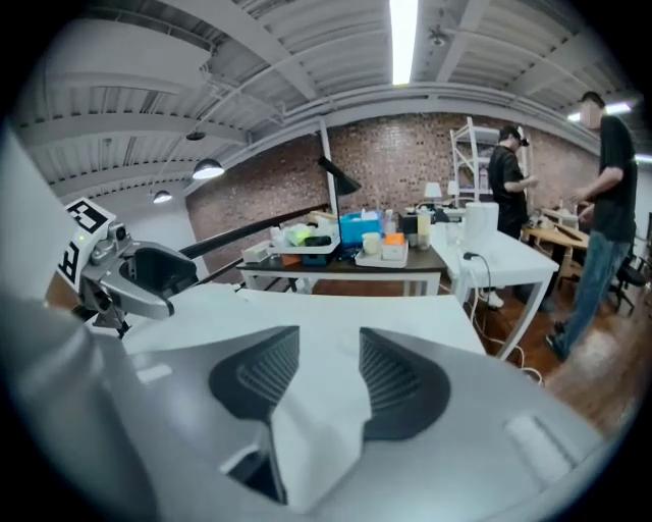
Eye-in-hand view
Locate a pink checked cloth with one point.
I can't tell, because I don't see any pink checked cloth.
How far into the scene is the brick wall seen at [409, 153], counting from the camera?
It's about 2.07 m away.
